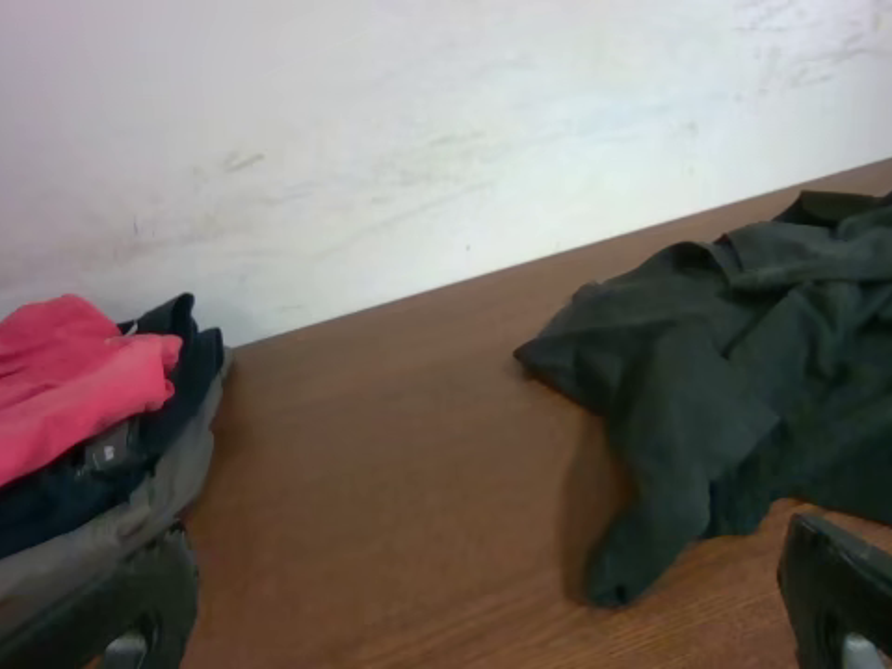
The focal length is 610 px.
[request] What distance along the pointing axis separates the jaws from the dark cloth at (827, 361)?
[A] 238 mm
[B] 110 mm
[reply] A
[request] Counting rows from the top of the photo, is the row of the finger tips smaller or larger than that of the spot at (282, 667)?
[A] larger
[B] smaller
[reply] B
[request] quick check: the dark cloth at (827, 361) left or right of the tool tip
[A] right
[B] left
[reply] A
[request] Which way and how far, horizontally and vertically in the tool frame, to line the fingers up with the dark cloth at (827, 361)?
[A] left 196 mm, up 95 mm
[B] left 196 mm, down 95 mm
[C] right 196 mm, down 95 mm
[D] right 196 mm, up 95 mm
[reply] C
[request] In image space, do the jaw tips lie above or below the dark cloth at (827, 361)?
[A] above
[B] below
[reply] B
